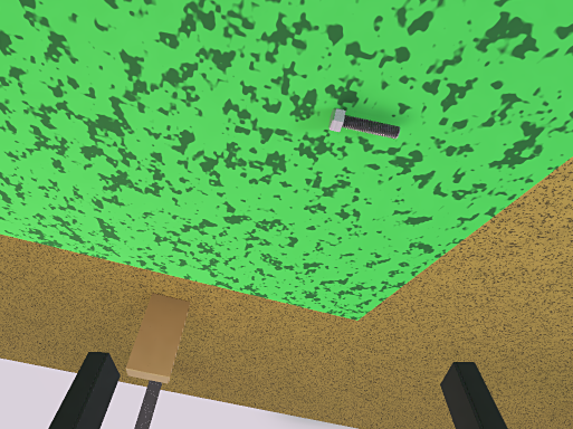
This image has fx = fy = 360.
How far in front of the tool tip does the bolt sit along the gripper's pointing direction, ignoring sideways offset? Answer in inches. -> 6
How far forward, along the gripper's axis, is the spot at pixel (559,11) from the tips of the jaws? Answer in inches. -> 5
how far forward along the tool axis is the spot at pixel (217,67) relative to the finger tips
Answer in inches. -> 6
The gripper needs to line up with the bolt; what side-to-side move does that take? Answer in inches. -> right 2
